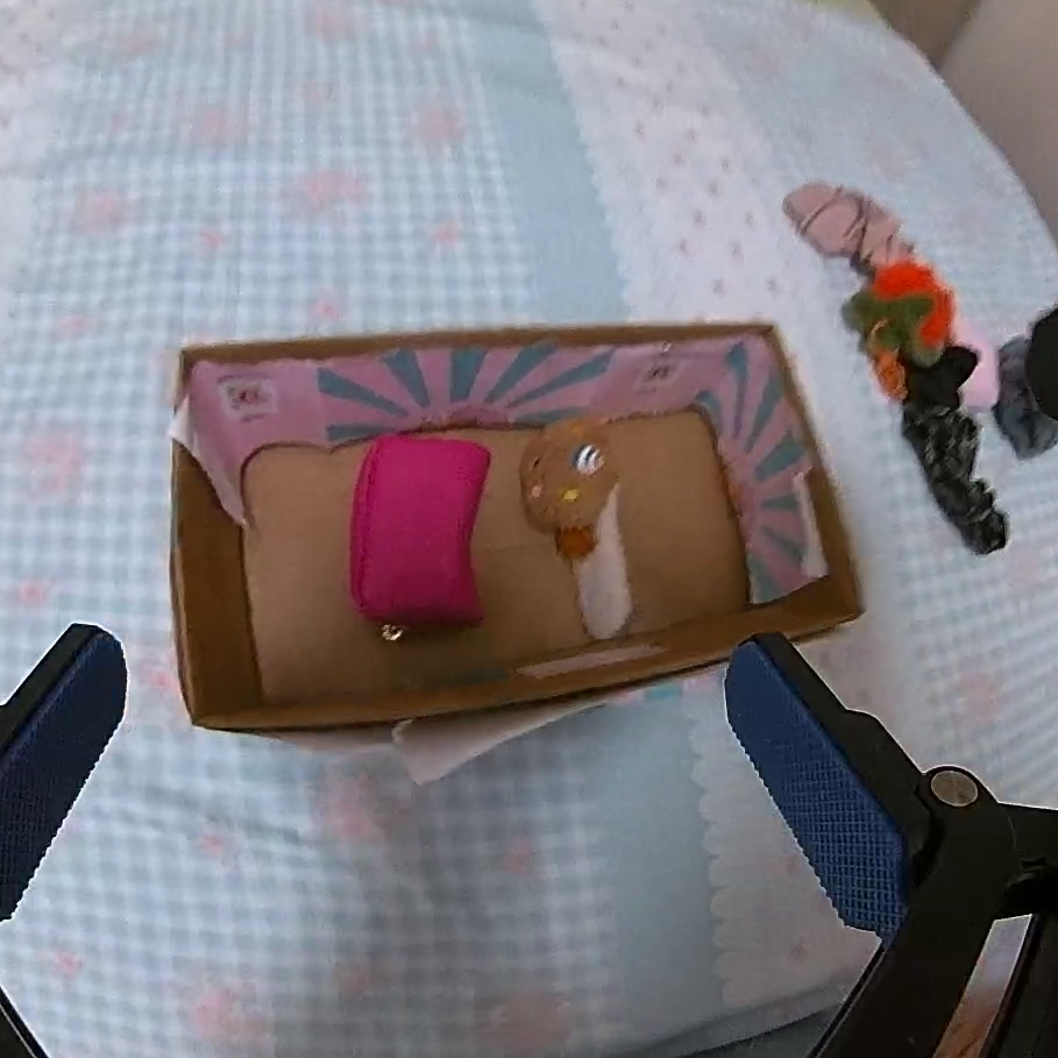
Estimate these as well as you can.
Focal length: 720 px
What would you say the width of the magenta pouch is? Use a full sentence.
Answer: Side to side, the width of the magenta pouch is about 64 mm.
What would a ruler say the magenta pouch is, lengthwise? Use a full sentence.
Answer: At full length, the magenta pouch measures close to 103 mm.
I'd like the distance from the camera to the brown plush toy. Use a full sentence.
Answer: Along the camera's viewing axis, the brown plush toy is 394 mm out.
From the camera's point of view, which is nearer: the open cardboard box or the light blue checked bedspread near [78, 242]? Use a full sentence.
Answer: Weighing the open cardboard box against the light blue checked bedspread for camera distance, the nearer is the open cardboard box.
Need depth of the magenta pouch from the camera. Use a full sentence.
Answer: In this image, the depth of the magenta pouch is roughly 365 mm.
